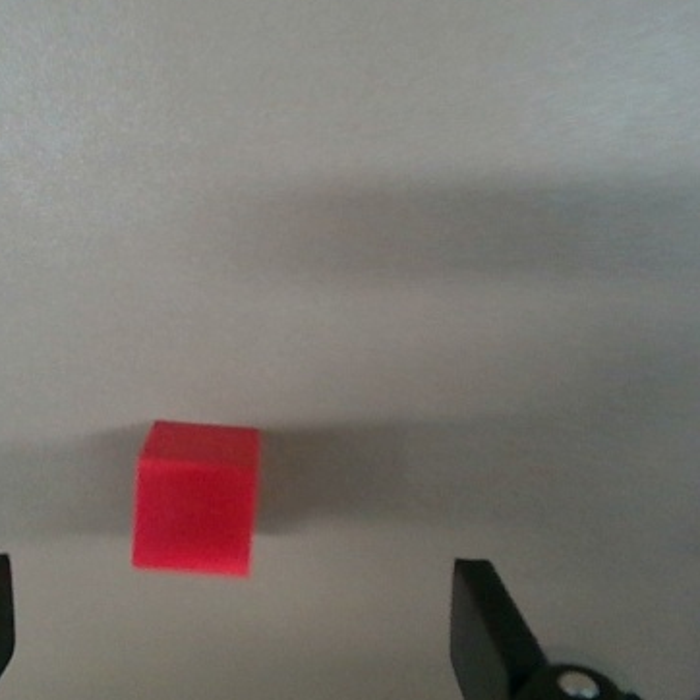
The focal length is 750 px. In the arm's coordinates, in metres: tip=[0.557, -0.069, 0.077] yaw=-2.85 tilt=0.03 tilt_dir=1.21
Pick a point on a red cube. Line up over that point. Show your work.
Red cube: at (196, 501)
Where the gripper would land: (237, 542)
Offset right in the picture: about -0.011 m
Offset up in the picture: about 0.012 m
Picture right, in the arm's axes = (cos(yaw), sin(yaw)) = (cos(-2.85), sin(-2.85)) = (-0.958, -0.287)
Picture up, in the arm's axes = (-sin(yaw), cos(yaw)) = (0.287, -0.958)
Move = offset right * picture right + offset up * picture up = -0.011 * (-0.958, -0.287) + 0.012 * (0.287, -0.958) = (0.014, -0.008) m
Goal = tip + move = (0.557, -0.069) + (0.014, -0.008) = (0.571, -0.077) m
Distance to move = sqrt(0.014^2 + (-0.008)^2) = 0.016 m
Lined up before the move (within 0.02 m)? 0.016 < 0.02, so yes
